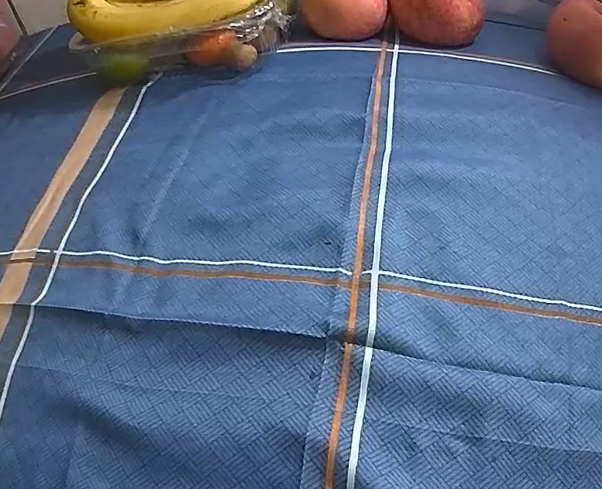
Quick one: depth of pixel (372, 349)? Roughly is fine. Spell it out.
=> Two hundred seventeen millimetres.
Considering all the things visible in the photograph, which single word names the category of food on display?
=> Fruit
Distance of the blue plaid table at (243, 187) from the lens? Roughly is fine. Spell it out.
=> Two hundred ninety millimetres.
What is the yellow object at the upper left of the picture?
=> A banana
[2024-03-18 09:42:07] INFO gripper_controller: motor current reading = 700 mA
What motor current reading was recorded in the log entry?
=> 700 mA
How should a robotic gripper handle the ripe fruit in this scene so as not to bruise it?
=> It should close slowly and apply only a light, even force.
